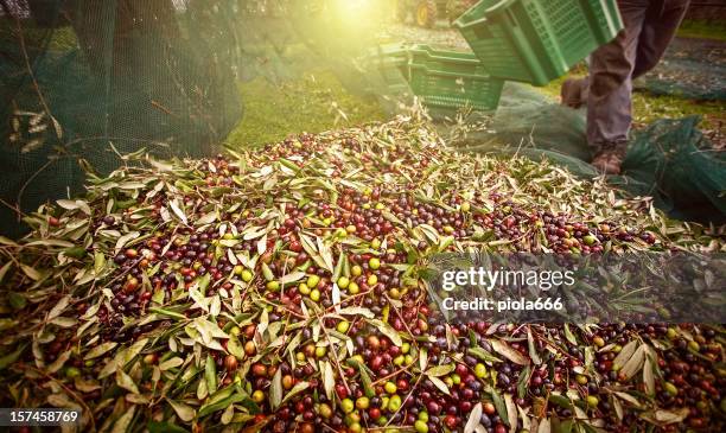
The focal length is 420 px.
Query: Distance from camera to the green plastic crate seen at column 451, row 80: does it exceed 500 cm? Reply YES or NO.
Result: NO
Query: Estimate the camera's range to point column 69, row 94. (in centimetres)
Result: 123.0 cm
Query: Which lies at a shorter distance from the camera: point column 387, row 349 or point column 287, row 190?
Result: point column 387, row 349
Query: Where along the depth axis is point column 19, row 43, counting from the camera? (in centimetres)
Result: 114.7 cm
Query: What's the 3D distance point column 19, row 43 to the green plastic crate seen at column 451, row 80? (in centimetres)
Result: 175.2 cm
